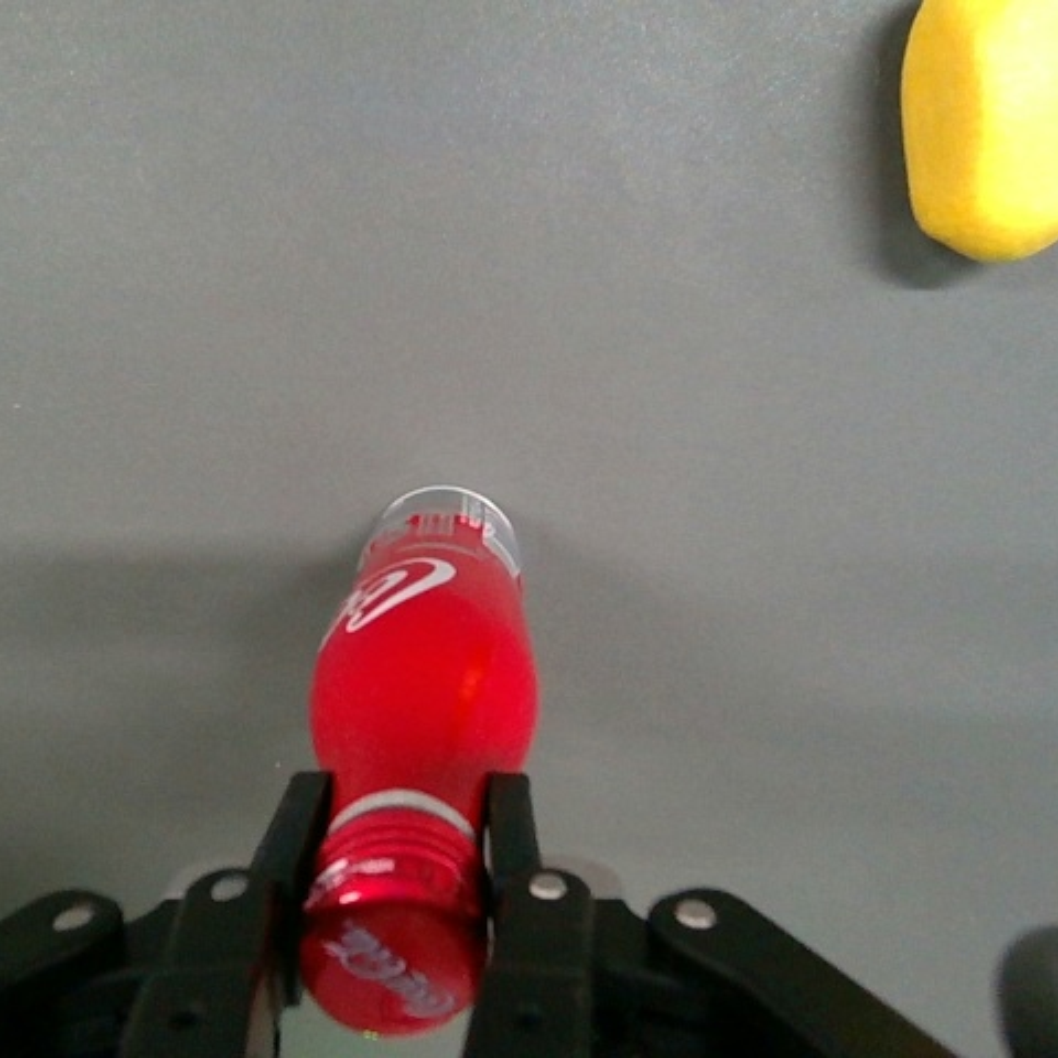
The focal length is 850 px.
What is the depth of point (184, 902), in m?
0.106
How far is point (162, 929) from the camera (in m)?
0.107
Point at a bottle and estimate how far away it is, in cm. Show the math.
Location: (422, 682)
Endpoints: (319, 758), (523, 764)
Size in pixels = sqrt((523 - 319)^2 + (764 - 758)^2) = 204 px
Actual size ≈ 3.8 cm
Distance from the camera = focal length * actual size / size in pixels = 850 * 3.8 / 204 = 15.8 cm
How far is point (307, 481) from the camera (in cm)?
28.9
